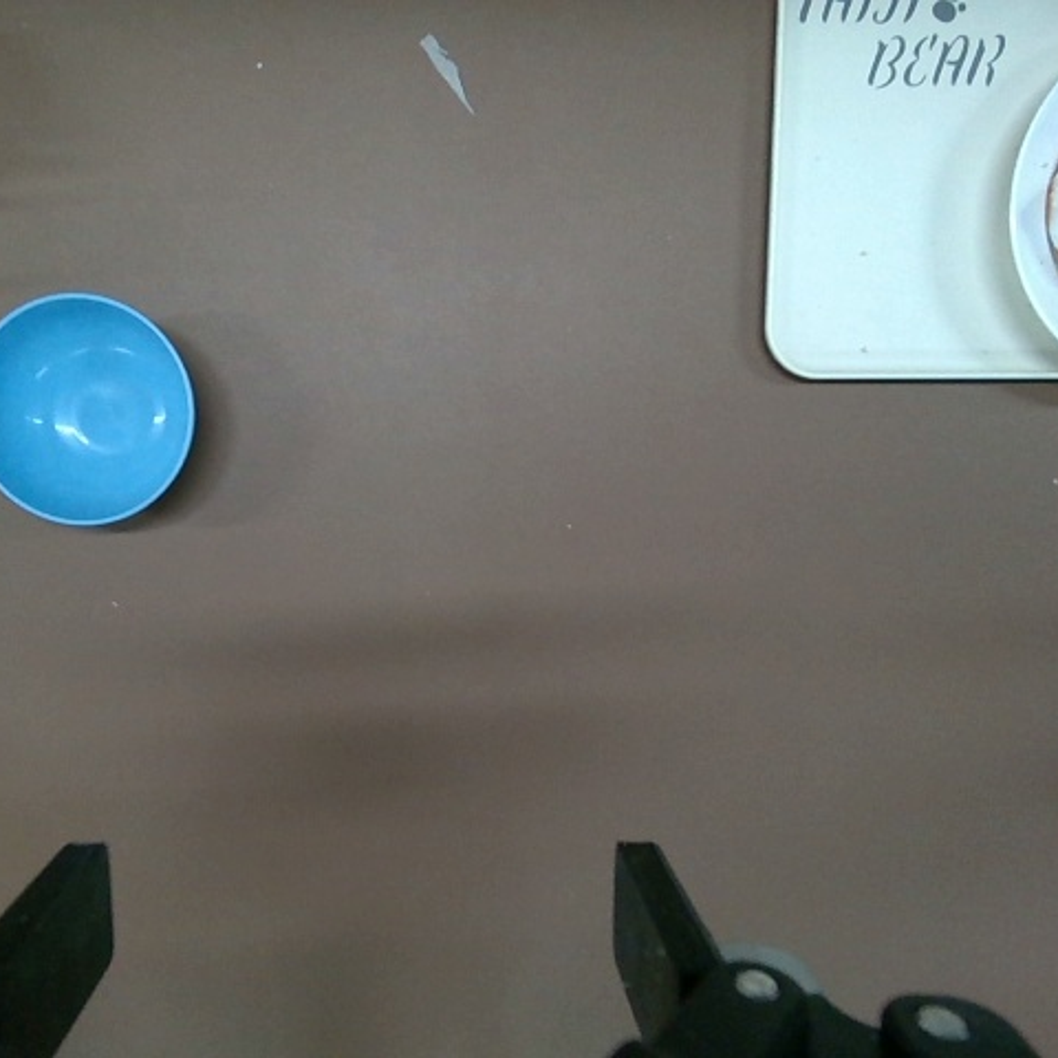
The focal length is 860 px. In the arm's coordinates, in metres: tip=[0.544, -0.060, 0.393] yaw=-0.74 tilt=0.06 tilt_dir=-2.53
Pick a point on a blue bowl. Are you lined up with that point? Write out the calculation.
Blue bowl: pixel (82, 408)
Where the gripper would land: (411, 544)
Gap right in the image ~ -0.206 m
Gap up in the image ~ 0.092 m
Image right, in the arm's axes = (cos(yaw), sin(yaw)) = (cos(-0.74), sin(-0.74)) = (0.738, -0.674)
Image up, in the arm's axes = (-sin(yaw), cos(yaw)) = (0.674, 0.738)
Move = gap right * image right + gap up * image up = -0.206 * (0.738, -0.674) + 0.092 * (0.674, 0.738) = (-0.090, 0.207) m
Target = tip + move = (0.544, -0.060) + (-0.090, 0.207) = (0.454, 0.147) m
Length of the move = sqrt((-0.090)**2 + 0.207**2) = 0.226 m
Lined up (within 0.02 m)? 0.226 >= 0.02, so no
